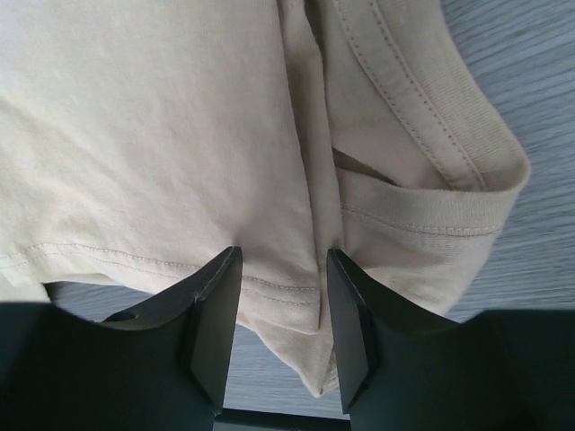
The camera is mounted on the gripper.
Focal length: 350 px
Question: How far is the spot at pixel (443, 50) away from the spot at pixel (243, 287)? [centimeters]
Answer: Looks like 11.9 centimeters.

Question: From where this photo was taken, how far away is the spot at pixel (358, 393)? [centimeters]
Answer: It's about 8.2 centimeters away.

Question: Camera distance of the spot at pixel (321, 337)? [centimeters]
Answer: Its depth is about 16.6 centimeters.

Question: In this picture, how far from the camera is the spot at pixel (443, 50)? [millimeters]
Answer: 96 millimeters, roughly.

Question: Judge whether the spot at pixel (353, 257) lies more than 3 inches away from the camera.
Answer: yes

